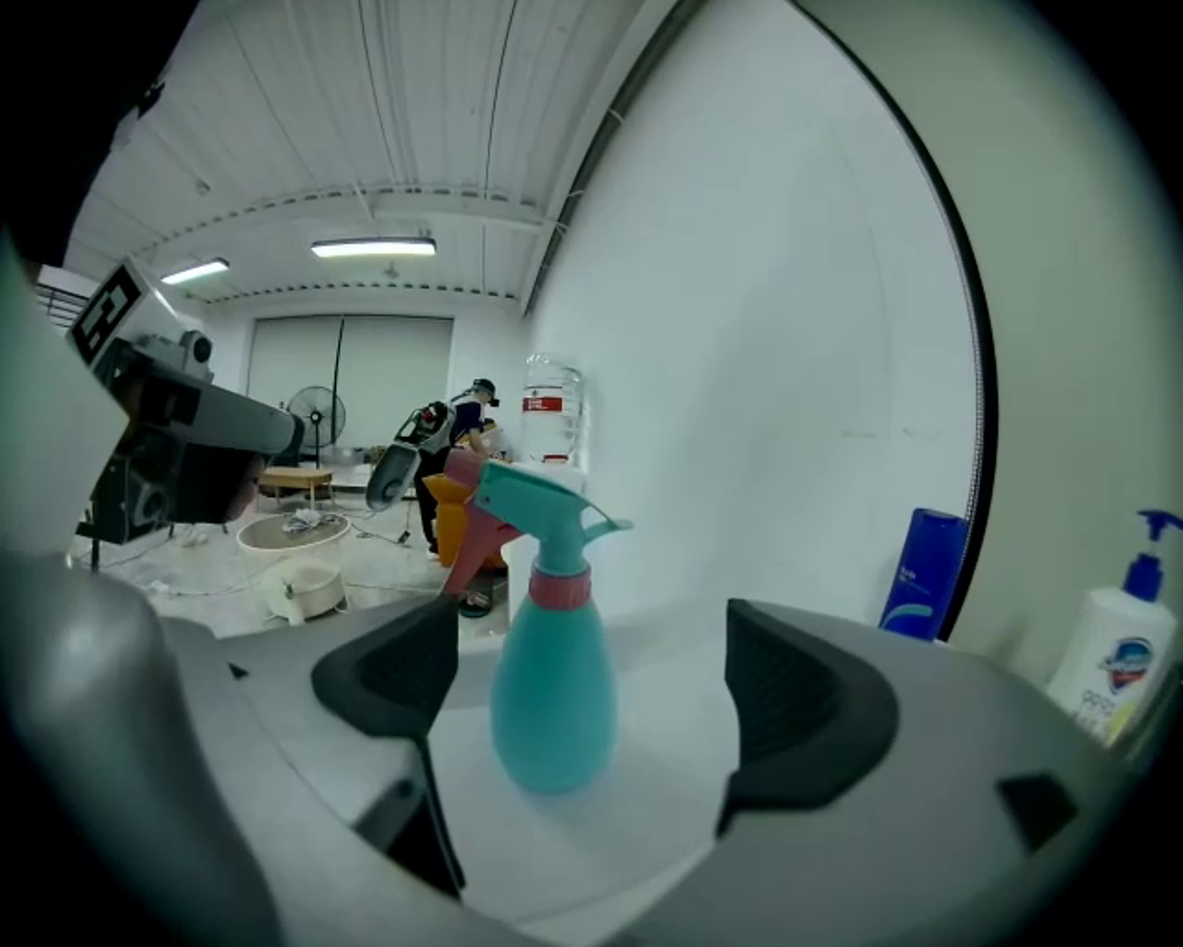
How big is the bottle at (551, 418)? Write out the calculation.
Physical span ≈ 43.2 cm
Edges: (549, 463), (555, 356)
Apparent span = √((555 − 549)² + (463 − 356)²) = 107 px
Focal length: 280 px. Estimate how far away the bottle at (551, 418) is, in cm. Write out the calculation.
Distance from the camera = focal length × physical span / apparent span = 280 × 43.2 / 107 = 113.0 cm
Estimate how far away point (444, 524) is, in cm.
142.6
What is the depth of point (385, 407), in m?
3.384
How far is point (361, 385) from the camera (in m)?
3.223
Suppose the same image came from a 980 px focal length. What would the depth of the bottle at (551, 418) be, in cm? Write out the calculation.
Distance from the camera = focal length × physical span / apparent span = 980 × 43.2 / 107 = 395.7 cm
